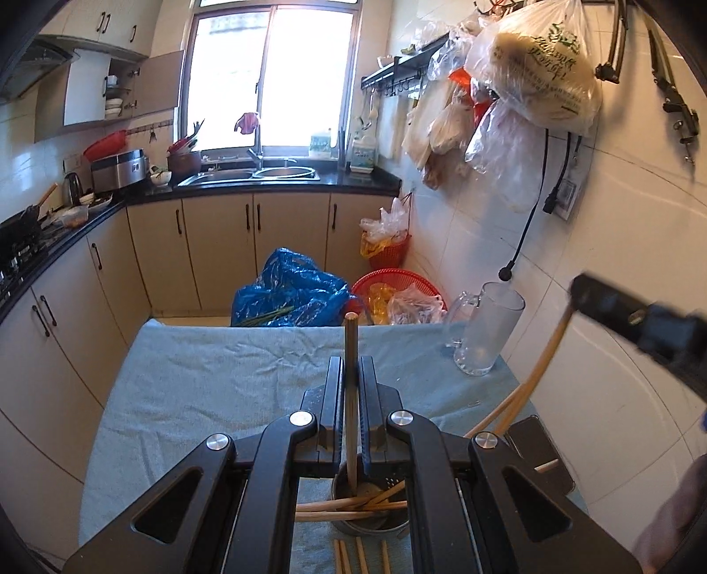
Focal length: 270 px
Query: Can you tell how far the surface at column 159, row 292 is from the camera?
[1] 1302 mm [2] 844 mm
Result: 1
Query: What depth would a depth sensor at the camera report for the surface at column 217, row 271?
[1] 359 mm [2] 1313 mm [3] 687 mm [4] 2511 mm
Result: 2
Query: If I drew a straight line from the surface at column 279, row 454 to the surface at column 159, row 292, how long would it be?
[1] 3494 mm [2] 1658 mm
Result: 2
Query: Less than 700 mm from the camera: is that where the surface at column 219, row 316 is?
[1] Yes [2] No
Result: 2
